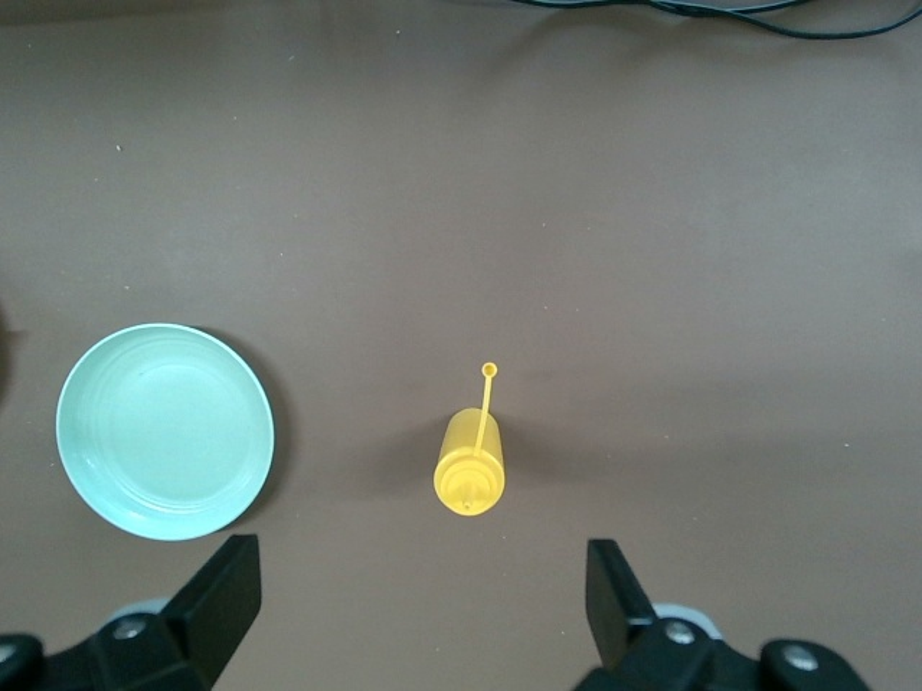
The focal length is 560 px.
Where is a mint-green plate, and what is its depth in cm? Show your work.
Position in the image: (164, 416)
Opposite edges: (56, 431), (272, 431)
Size in the image = 272 - 56 = 216 px
Physical size ~ 19.6 cm
Distance from the camera = focal length * physical size / size in the image = 560 * 19.6 / 216 = 50.8 cm
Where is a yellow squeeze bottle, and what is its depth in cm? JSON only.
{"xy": [468, 478], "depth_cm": 36.4}
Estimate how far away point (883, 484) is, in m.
0.508
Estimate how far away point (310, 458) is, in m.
0.521
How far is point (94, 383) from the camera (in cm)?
50.5
